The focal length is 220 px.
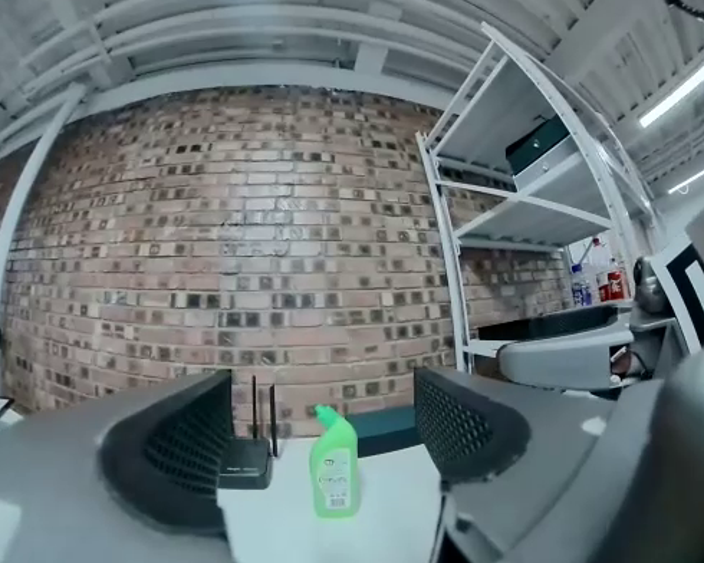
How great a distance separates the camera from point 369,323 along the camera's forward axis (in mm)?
731

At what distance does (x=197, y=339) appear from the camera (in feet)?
1.904

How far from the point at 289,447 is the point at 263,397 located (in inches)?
6.69

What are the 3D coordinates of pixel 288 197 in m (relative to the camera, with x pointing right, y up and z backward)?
(-0.235, 0.313, -0.748)

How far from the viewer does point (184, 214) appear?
0.637 meters

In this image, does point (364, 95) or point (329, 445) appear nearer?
point (329, 445)

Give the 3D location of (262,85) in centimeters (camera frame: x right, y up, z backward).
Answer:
(-45.6, 104.3, -83.5)

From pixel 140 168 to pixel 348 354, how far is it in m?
1.145

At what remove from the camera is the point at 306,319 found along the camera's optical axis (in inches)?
26.86

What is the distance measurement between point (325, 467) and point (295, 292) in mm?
500

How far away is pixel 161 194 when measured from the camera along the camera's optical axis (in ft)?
2.040

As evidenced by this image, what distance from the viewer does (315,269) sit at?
2.368 feet

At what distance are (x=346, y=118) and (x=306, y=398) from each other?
1.208 m

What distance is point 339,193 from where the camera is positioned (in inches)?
31.68

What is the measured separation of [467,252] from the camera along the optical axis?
900 mm

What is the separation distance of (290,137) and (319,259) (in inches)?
22.76

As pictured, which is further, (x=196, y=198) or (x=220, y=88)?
(x=220, y=88)

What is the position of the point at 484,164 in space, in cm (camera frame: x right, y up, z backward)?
(71.6, 60.5, -97.6)

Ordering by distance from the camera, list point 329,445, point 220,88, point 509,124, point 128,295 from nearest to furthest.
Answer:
1. point 329,445
2. point 128,295
3. point 509,124
4. point 220,88

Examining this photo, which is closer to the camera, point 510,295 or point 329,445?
point 329,445

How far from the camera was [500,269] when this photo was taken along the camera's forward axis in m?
0.936

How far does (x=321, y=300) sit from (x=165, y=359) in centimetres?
55.3

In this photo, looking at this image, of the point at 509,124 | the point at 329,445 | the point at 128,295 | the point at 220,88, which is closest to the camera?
the point at 329,445
